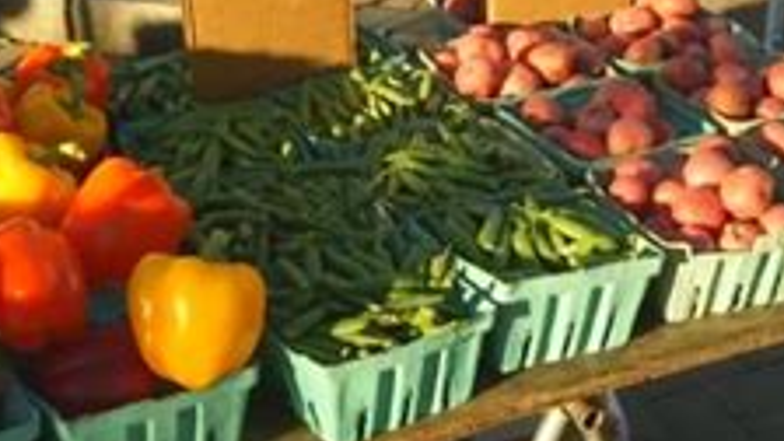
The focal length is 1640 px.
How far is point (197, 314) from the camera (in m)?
1.922
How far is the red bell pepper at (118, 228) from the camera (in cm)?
210.2
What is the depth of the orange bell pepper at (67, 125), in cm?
240.4
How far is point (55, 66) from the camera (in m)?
2.535
